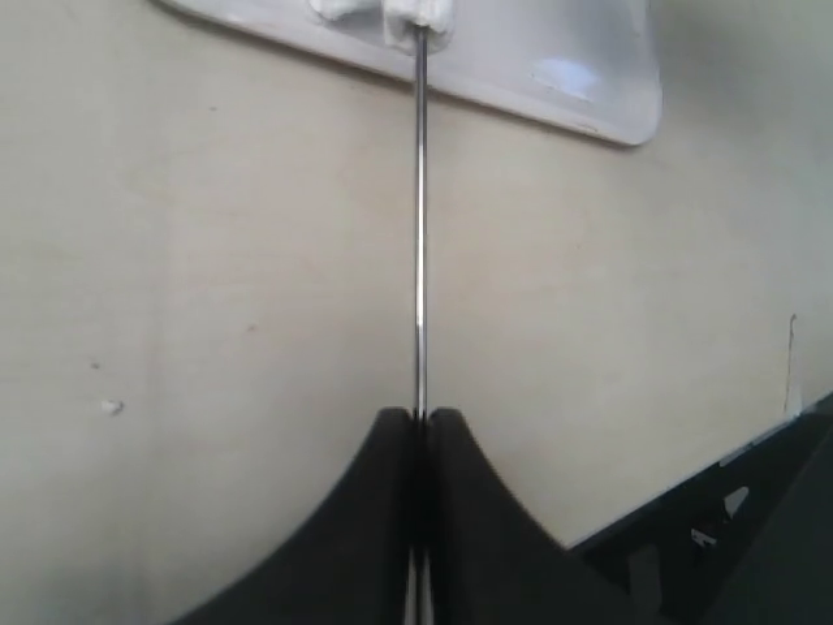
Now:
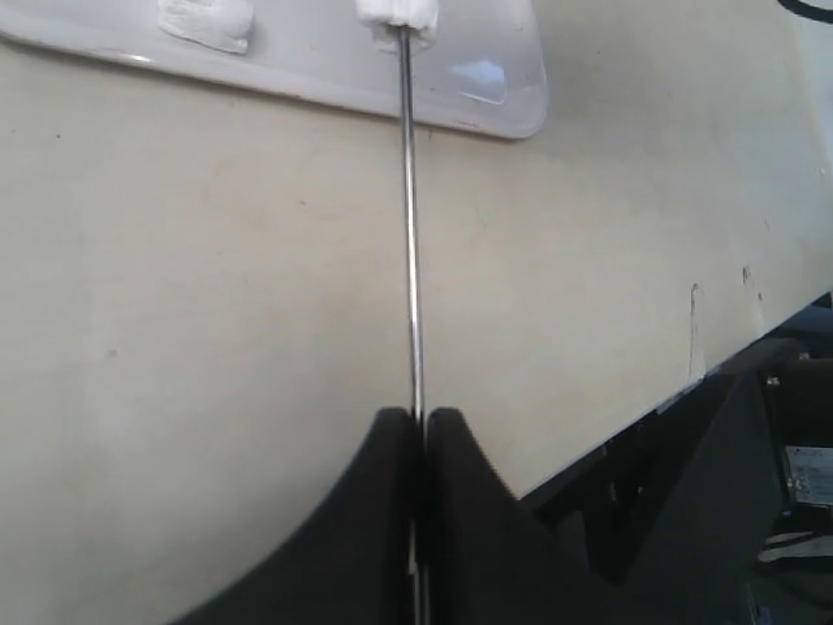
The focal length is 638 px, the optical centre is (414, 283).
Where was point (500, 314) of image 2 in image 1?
[604, 325]
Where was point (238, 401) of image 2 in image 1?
[355, 388]
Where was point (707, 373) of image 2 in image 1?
[803, 410]
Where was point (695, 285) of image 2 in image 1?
[794, 316]
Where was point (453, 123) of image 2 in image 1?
[572, 124]
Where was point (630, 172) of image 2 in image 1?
[737, 190]
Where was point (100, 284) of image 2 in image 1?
[238, 257]
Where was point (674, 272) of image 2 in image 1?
[776, 299]
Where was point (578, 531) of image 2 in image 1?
[651, 563]
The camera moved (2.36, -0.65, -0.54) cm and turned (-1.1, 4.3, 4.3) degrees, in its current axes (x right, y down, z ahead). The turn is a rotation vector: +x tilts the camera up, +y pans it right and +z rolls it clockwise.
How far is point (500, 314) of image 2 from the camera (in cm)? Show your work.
In image 1: (604, 325)
Lens distortion: small
Without the rotation = (604, 325) rotated by (1.1, -4.3, -4.3) degrees = (555, 300)
Disparity in x = 555 - 500 = 55 px
Pixels from centre = 555 - 414 = 141 px
Depth = (focal length * move right - pixels from centre * move ahead) / disparity = (638 * 2.36 - 141 * (-0.54)) / 55 = (1505.68 - (-76.14)) / 55 = 1581.82 / 55 = 28.8 cm
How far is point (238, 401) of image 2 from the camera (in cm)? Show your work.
In image 1: (355, 388)
Lens distortion: small
Without the rotation = (355, 388) rotated by (1.1, -4.3, -4.3) degrees = (314, 382)
Disparity in x = 314 - 238 = 76 px
Pixels from centre = 314 - 414 = -100 px
Depth = (focal length * move right - pixels from centre * move ahead) / disparity = (638 * 2.36 - (-100) * (-0.54)) / 76 = (1505.68 - 54) / 76 = 1451.68 / 76 = 19.1 cm
